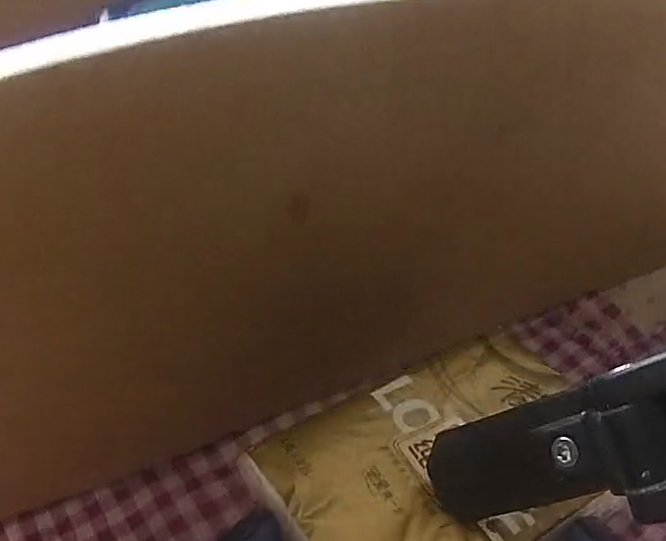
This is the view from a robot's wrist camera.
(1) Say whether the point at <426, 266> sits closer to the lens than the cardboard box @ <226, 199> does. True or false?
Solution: false
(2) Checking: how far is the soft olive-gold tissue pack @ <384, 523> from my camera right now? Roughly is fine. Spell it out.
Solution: one hundred thirty-one millimetres
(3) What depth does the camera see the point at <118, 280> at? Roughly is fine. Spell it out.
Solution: one hundred fifty-one millimetres
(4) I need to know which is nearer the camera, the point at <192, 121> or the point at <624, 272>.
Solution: the point at <192, 121>
